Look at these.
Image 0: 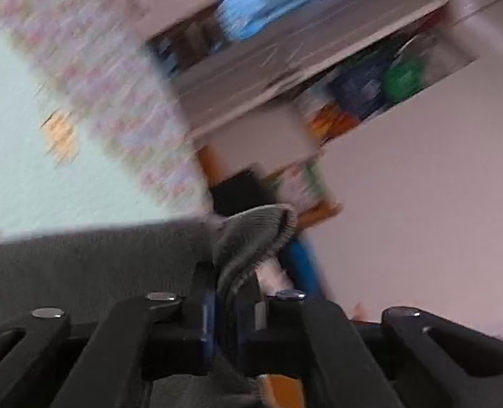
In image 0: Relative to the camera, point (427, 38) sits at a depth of 3.0 m.
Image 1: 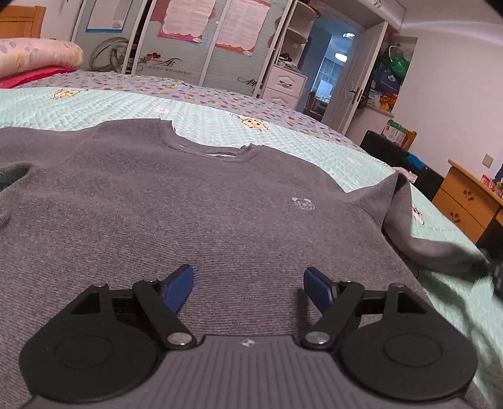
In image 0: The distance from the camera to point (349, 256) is 2.4 m.
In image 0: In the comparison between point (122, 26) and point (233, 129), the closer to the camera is point (122, 26).
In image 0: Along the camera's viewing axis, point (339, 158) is 2.8 m out.
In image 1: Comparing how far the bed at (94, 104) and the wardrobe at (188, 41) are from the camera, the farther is the wardrobe.
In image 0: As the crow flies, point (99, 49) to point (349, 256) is 1.6 m.
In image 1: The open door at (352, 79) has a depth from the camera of 2.2 m.
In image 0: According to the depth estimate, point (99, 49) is 1.2 m from the camera.
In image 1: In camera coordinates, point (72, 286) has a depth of 0.1 m.
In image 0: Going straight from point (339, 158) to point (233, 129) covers 0.7 m.
